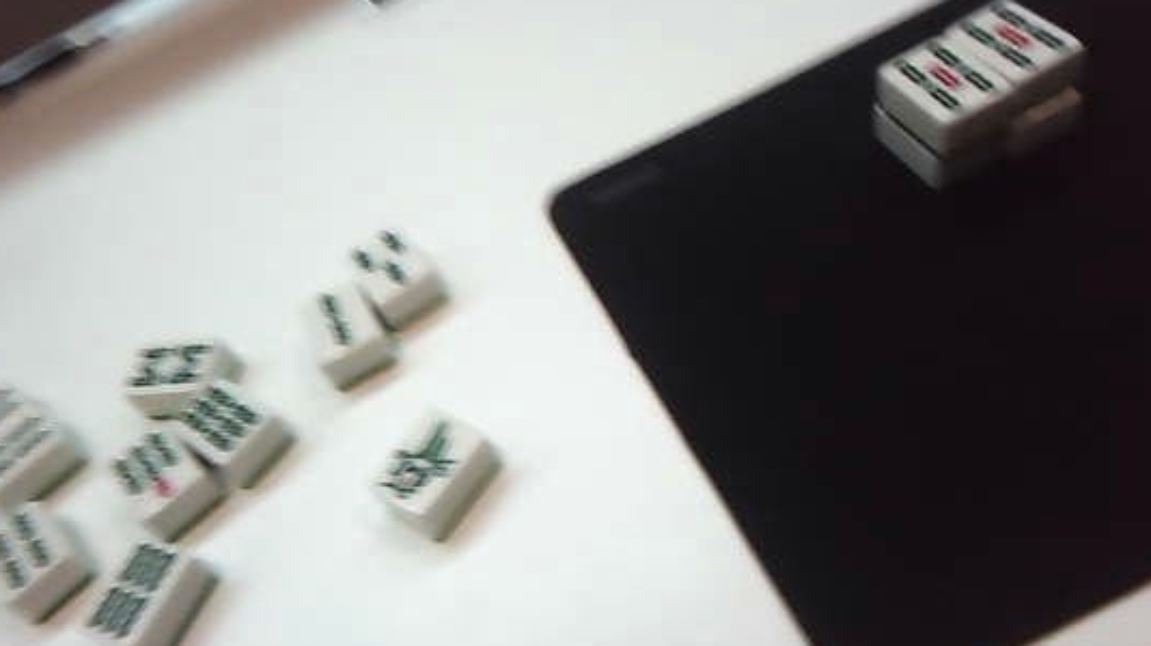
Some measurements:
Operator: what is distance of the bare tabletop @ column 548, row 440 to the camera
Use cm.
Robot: ~40.3 cm
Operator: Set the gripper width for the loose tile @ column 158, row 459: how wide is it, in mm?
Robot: ~46 mm
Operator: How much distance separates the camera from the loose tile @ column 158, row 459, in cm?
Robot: ~43.0 cm
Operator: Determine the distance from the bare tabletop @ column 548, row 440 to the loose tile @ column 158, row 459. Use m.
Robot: ~0.173 m
